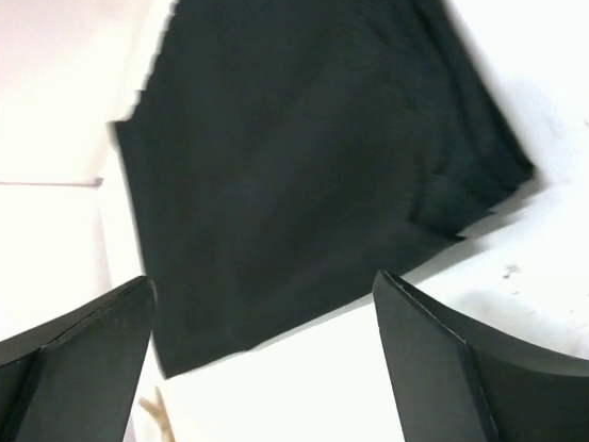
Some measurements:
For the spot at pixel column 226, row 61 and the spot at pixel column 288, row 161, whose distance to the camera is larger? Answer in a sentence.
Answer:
The spot at pixel column 226, row 61 is deeper.
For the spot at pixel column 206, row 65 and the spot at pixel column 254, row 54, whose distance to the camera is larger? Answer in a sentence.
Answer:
The spot at pixel column 206, row 65 is deeper.
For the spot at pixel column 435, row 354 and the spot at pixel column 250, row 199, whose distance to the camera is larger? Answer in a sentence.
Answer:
The spot at pixel column 250, row 199 is deeper.
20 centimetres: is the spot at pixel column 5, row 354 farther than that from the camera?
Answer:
no
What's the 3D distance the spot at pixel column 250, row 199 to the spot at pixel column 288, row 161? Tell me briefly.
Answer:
Just about 5.7 centimetres.
